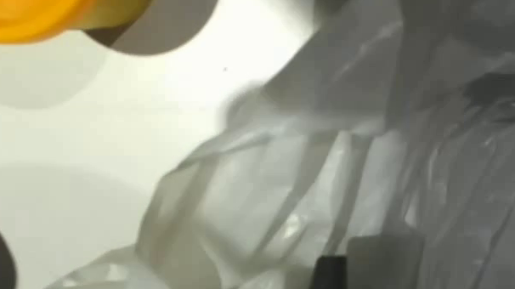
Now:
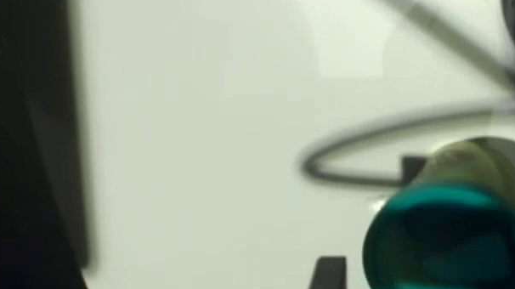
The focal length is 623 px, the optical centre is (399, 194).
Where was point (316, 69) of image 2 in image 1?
out of view
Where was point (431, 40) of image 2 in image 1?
out of view
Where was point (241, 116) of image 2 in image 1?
out of view
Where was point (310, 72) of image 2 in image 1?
out of view
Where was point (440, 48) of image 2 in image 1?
out of view
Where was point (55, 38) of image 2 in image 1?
out of view
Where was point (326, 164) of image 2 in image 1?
out of view
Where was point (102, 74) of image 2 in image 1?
out of view
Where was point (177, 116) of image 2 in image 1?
out of view
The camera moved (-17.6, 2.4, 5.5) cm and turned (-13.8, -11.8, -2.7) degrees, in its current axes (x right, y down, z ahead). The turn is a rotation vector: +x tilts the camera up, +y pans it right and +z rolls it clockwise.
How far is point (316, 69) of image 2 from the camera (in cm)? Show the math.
Match in image 1: out of view, so can't triangulate
Depth by eye ≈ 22.4 cm
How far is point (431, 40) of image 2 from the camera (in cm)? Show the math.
Match in image 1: out of view, so can't triangulate
Depth by eye ≈ 21.0 cm
